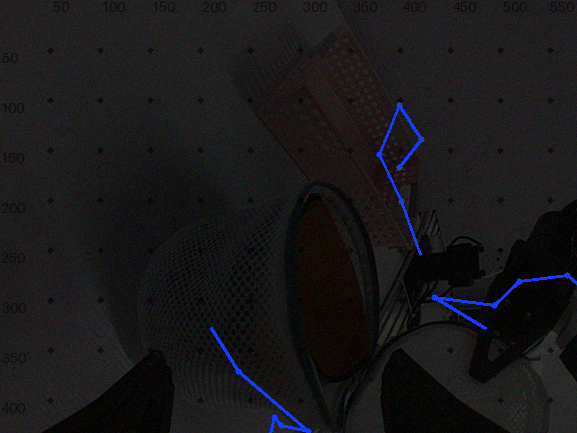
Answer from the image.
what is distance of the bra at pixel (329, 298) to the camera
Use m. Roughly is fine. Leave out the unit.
0.21
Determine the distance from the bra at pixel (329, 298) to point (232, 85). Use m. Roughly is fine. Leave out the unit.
0.25
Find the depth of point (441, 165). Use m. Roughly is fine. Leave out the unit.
0.68
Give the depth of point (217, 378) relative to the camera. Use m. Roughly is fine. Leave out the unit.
0.15
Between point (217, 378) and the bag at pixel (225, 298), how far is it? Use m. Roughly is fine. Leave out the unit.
0.05
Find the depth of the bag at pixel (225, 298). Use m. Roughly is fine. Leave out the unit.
0.14
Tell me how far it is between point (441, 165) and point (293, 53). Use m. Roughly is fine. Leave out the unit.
0.47
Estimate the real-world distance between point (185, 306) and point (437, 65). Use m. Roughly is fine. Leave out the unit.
0.70
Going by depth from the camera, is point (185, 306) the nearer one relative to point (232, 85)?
Yep.
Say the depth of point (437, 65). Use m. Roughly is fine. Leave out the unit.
0.58
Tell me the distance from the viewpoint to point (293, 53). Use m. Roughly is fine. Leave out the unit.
0.43
